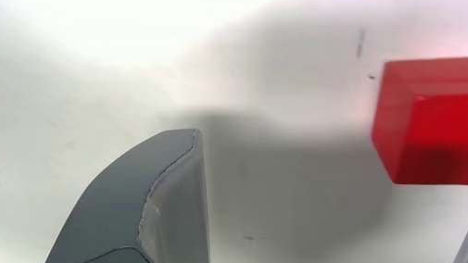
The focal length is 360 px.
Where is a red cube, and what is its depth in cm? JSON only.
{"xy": [435, 118], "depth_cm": 13.1}
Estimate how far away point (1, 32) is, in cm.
18.1
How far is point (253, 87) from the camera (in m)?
0.18
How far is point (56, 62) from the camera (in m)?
0.19
